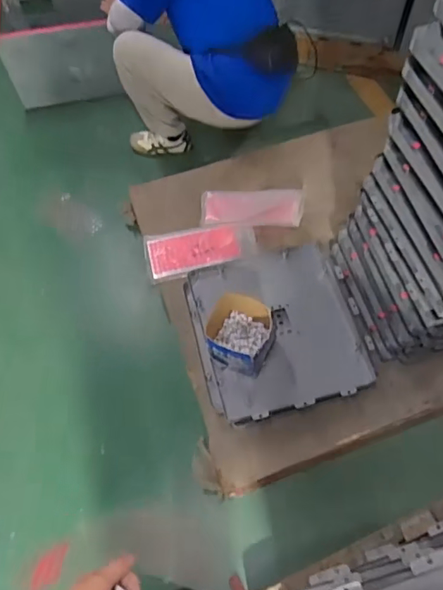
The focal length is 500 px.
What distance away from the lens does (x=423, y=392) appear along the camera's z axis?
1258 mm

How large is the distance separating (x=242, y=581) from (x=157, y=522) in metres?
0.250

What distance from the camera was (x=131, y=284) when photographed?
156.3cm

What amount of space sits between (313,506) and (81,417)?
655 mm

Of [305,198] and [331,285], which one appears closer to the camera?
[331,285]

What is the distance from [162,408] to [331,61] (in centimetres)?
145.7

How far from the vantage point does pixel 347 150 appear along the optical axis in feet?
5.272

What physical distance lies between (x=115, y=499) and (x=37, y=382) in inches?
15.39

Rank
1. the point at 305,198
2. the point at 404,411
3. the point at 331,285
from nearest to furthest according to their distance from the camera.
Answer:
1. the point at 404,411
2. the point at 331,285
3. the point at 305,198

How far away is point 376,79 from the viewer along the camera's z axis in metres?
1.943

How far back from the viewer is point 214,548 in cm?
123.3

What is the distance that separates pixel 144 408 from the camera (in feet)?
4.598

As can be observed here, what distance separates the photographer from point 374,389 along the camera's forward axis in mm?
1267

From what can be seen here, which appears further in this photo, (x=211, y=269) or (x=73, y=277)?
(x=73, y=277)

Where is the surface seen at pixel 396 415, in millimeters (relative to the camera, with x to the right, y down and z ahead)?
(423, 292, 1225)

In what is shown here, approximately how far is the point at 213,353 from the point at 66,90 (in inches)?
51.37

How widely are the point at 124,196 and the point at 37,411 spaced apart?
77.5cm

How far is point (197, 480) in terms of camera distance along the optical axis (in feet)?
4.119

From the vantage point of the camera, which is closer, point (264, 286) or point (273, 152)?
point (264, 286)

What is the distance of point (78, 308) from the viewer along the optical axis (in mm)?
1528

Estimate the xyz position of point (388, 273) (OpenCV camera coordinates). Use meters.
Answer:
(0.400, -0.052, 1.209)

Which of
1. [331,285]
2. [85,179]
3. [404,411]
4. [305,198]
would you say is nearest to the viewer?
[404,411]

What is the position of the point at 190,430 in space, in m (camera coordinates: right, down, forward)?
(-0.083, 0.364, 1.355)
